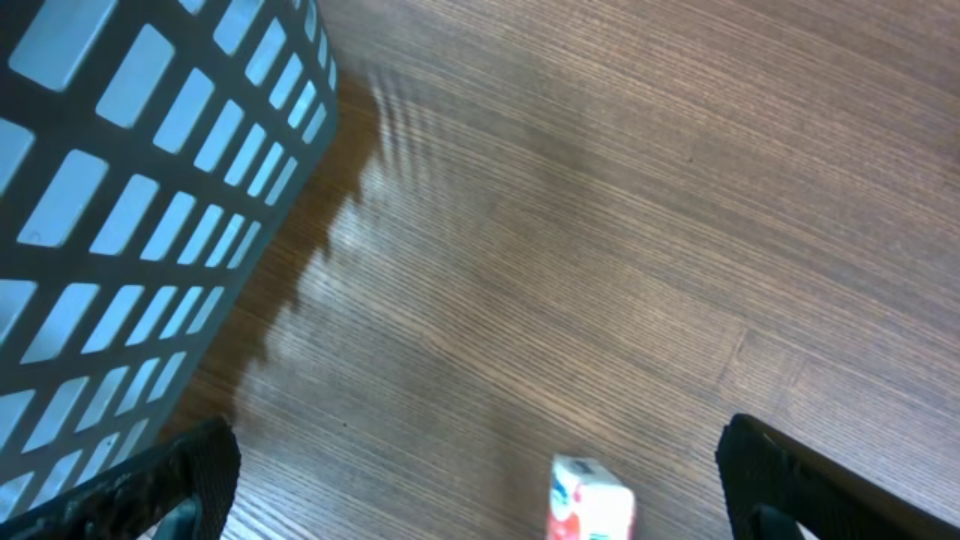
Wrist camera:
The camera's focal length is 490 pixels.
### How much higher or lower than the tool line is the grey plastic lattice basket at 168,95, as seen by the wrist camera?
5.7 cm up.

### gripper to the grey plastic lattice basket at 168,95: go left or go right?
Left.

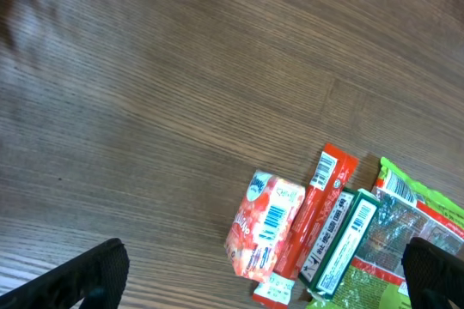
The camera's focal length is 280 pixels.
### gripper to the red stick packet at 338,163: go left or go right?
Right.

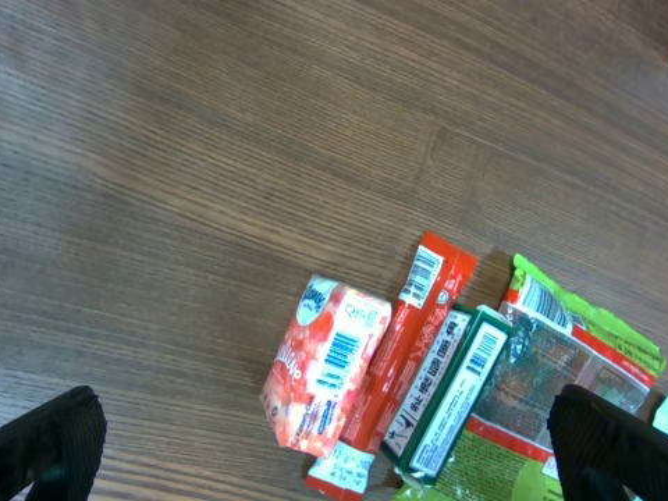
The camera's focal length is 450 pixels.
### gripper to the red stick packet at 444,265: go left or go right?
Right.

